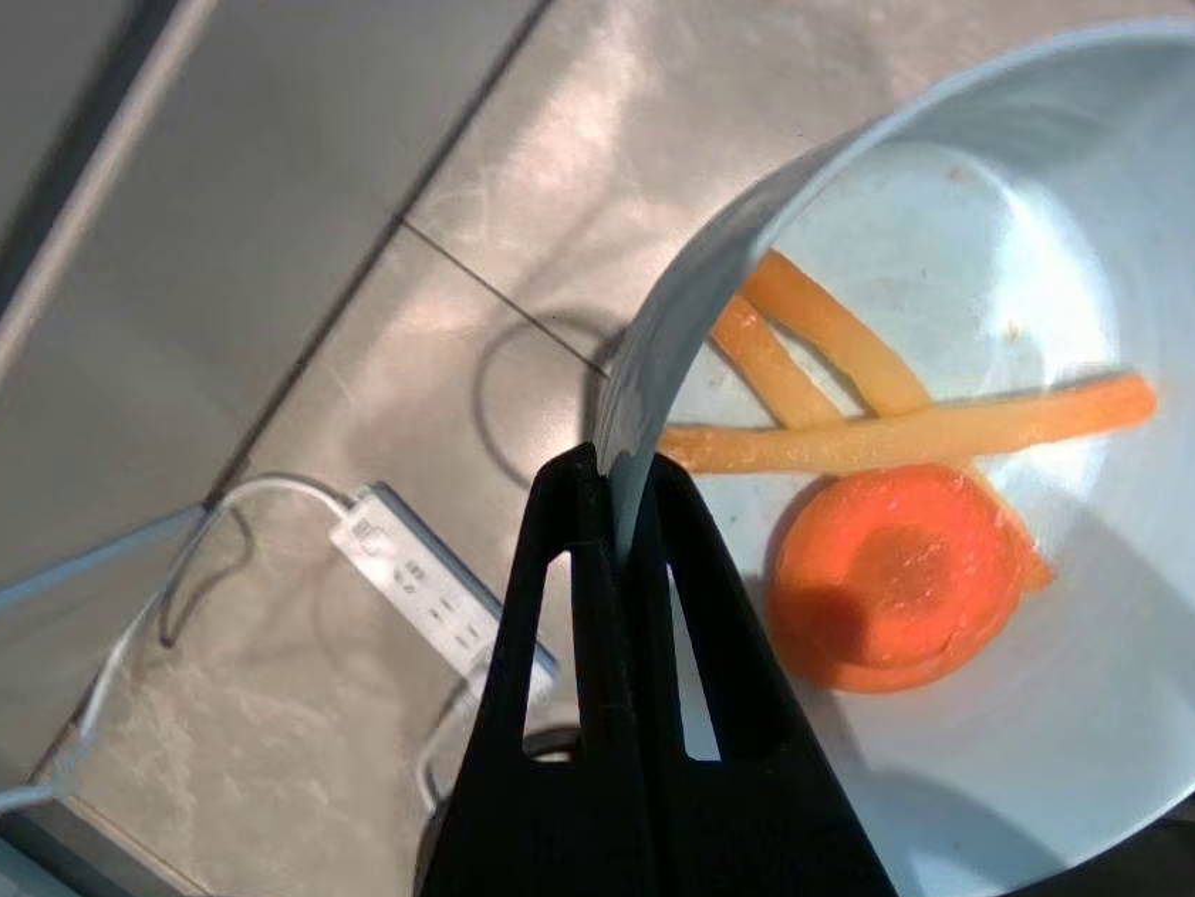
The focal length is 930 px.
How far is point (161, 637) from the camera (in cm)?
81.8
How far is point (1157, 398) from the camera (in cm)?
19.6
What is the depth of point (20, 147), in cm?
26.5
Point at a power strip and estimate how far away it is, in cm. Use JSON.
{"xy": [388, 542], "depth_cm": 73.9}
